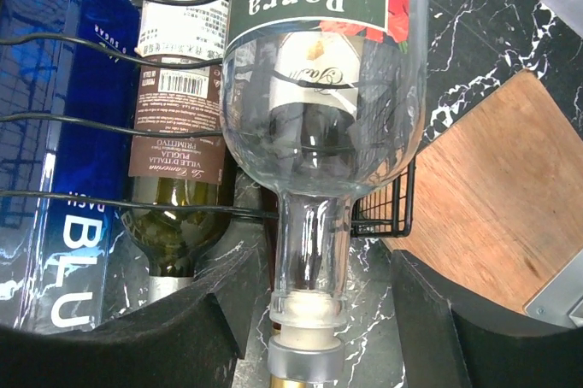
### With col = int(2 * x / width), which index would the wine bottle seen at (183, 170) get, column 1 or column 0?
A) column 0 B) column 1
A)

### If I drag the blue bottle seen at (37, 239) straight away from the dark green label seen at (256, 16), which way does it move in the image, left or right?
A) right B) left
B)

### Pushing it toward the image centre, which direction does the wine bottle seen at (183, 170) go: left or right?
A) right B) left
A)

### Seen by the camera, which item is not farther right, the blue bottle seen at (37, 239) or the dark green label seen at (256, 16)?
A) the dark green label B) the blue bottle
B)

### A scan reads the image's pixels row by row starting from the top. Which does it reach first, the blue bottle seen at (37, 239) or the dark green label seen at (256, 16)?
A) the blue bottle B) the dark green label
B)

